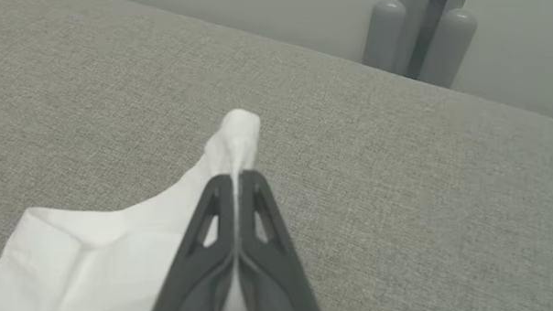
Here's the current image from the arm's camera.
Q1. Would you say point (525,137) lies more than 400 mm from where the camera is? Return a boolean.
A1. False

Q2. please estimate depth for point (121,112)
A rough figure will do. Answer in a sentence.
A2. Point (121,112) sits about 270 mm away.

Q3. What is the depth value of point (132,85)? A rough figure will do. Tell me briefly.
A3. About 286 mm.

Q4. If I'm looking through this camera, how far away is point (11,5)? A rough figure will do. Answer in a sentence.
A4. That's 357 mm.

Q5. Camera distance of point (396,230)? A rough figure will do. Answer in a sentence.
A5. That's 222 mm.

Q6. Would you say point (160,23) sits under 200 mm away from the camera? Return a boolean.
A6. False

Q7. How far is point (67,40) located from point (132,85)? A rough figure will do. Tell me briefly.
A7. Close to 80 mm.

